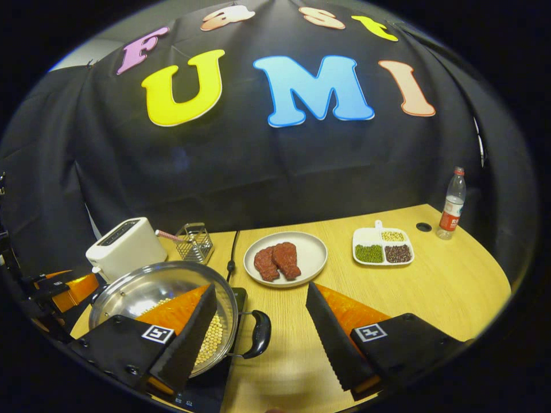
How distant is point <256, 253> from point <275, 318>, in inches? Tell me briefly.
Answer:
It's about 8.2 inches.
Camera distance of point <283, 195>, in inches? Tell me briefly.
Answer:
Around 24.5 inches.
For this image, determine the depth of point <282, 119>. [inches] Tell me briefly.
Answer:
Roughly 20.1 inches.
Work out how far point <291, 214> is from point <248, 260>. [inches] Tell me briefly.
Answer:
Looks like 10.7 inches.
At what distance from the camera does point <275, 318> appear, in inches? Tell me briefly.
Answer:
Close to 11.6 inches.
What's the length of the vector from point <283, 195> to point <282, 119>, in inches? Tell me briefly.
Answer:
Around 11.3 inches.
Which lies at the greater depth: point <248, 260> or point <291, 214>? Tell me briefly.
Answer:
Point <291, 214> is deeper.
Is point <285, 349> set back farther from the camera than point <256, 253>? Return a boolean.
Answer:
false
